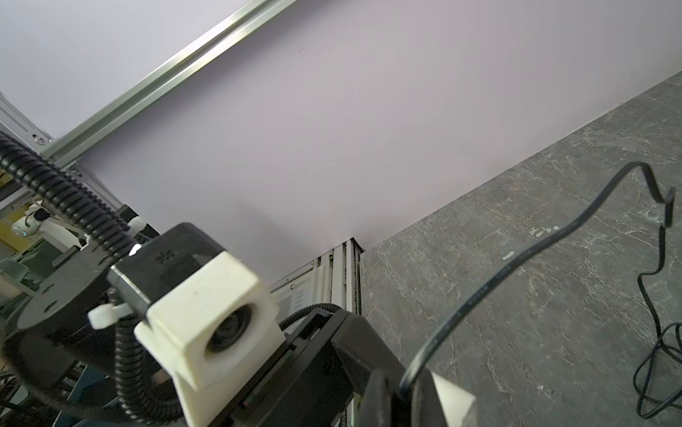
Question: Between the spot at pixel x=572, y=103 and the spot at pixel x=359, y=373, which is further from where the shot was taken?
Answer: That would be the spot at pixel x=572, y=103.

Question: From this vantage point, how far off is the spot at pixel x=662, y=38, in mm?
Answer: 468 millimetres, roughly.

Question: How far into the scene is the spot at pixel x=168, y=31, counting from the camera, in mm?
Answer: The camera is 501 millimetres from the spot at pixel x=168, y=31.

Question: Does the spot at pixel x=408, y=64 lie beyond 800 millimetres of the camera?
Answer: No.

